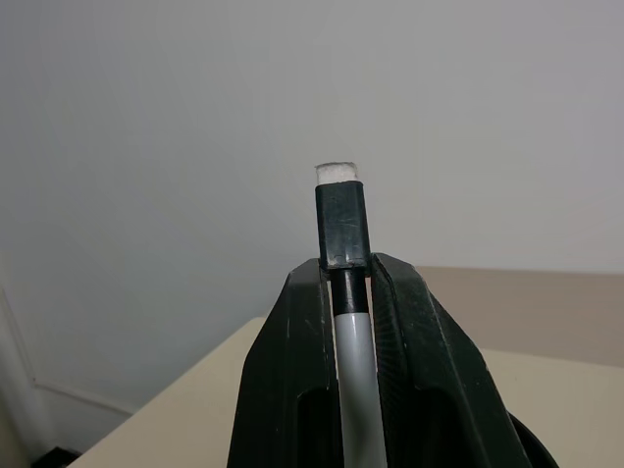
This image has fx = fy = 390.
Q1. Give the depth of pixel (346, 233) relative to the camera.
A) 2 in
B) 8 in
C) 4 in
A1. C)

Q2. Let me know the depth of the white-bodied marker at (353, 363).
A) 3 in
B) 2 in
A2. A)

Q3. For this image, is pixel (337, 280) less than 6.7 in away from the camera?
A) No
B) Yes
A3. B)

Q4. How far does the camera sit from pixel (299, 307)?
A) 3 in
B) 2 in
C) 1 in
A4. A)

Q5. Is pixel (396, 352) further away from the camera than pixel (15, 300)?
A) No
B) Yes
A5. A)

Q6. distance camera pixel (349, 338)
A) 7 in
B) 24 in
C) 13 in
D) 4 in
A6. D)

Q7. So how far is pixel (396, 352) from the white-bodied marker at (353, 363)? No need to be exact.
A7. 1 in

